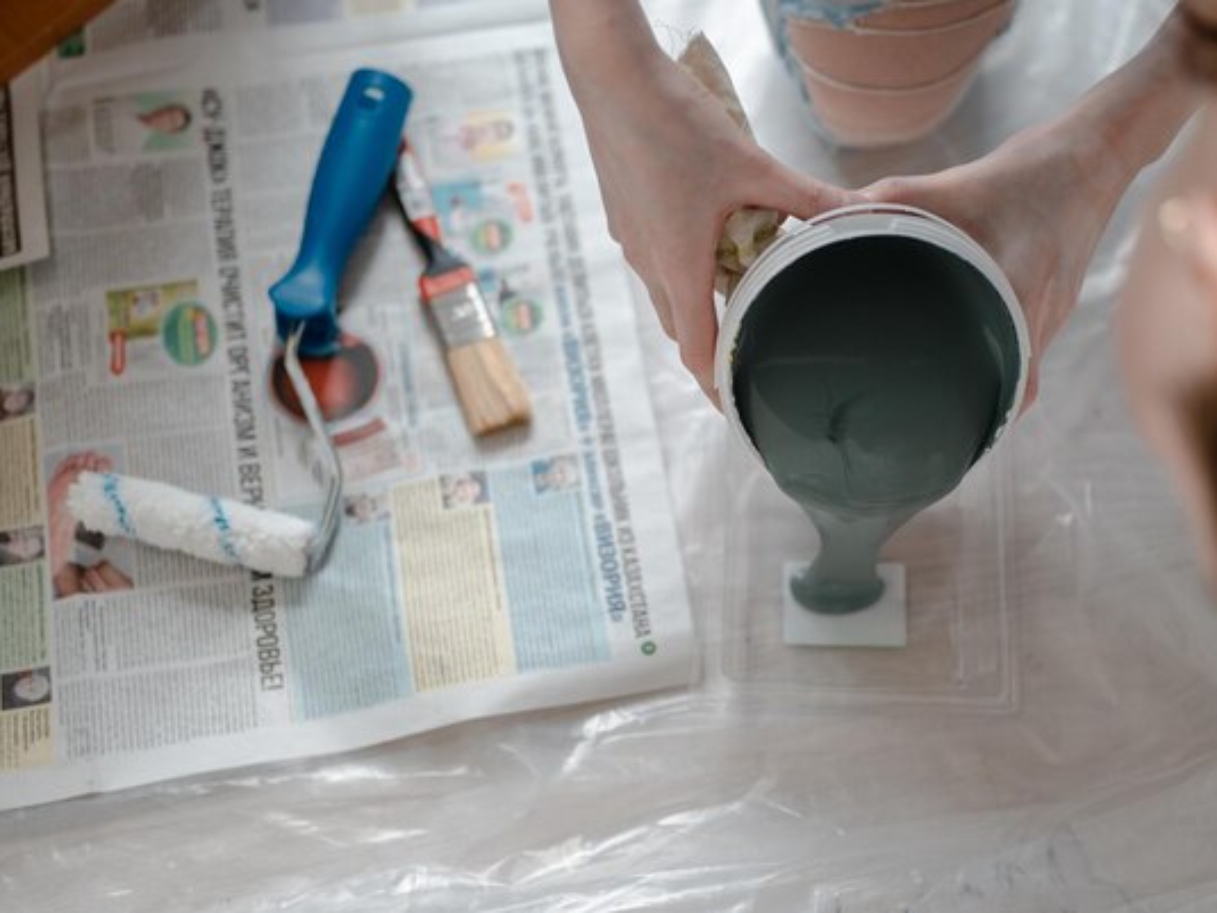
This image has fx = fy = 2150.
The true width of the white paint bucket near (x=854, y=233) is 0.12 m.
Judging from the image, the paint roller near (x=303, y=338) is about 0.29 m long.
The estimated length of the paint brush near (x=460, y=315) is 0.17 m.
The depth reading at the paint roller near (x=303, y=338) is 1.23 m.
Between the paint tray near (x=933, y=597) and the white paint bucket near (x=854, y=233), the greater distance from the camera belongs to the paint tray.
